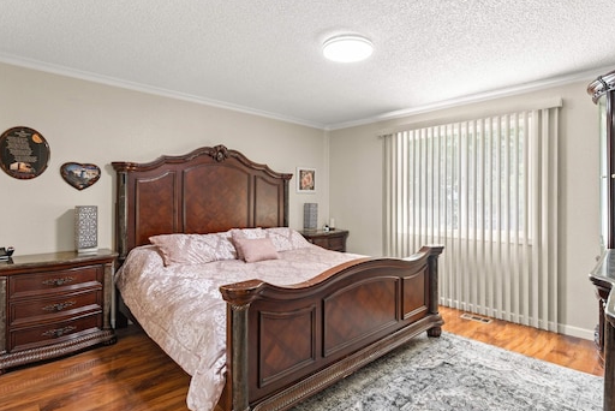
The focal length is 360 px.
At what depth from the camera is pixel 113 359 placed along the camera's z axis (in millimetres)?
2890

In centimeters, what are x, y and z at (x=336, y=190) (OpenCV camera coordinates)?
(47, -23, 544)

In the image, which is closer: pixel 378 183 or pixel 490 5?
pixel 490 5

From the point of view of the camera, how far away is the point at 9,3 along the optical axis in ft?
7.52

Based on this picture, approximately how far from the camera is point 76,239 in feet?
11.0

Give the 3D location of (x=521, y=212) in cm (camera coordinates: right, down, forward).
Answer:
(219, 7, 346)

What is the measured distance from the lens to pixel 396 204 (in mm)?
4613

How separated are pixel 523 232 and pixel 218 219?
332cm

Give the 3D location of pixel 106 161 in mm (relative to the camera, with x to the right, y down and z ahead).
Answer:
(-1930, -421, 3598)

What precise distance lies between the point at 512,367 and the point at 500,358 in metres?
0.15

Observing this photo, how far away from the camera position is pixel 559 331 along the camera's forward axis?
3211mm

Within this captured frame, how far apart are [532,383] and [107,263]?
3441 millimetres

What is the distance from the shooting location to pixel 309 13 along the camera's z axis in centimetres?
225

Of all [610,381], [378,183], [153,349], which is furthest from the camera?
[378,183]

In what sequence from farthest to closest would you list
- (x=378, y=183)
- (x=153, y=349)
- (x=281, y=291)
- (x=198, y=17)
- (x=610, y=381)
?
(x=378, y=183) → (x=153, y=349) → (x=198, y=17) → (x=281, y=291) → (x=610, y=381)

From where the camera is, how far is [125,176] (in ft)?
11.8

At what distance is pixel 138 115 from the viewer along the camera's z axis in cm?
379

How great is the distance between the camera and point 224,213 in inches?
169

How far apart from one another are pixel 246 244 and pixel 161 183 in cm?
110

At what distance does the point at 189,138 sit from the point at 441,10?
2.95 meters

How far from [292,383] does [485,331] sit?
7.29ft

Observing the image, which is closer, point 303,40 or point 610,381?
point 610,381

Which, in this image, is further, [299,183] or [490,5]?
[299,183]
